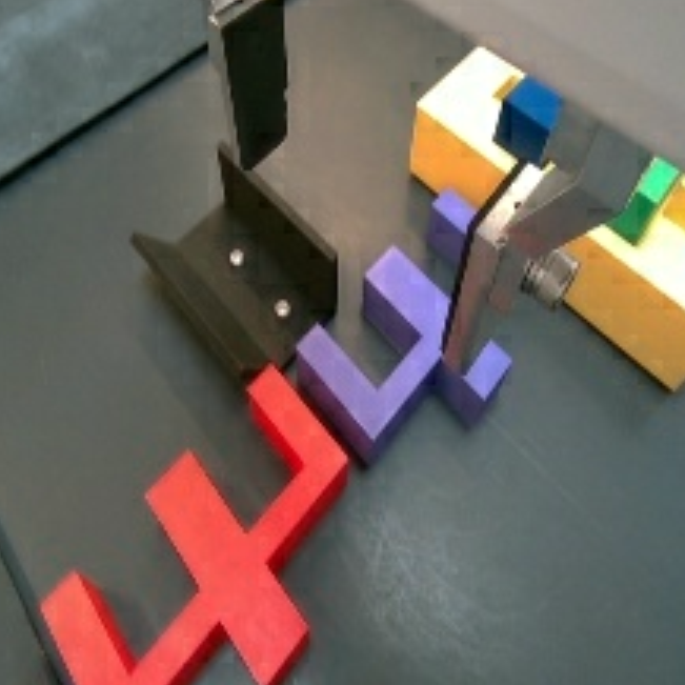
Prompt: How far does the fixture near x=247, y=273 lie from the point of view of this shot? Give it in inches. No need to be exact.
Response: 14 inches.

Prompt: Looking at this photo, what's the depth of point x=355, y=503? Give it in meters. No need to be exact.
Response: Roughly 0.30 meters.

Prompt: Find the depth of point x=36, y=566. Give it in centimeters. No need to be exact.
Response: Roughly 28 centimeters from the viewpoint.

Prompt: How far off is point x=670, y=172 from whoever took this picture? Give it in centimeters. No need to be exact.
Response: Its depth is about 31 centimeters.

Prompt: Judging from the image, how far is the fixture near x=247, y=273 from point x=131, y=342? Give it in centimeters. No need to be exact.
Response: Looks like 9 centimeters.

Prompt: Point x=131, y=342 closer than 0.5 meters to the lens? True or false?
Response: True.

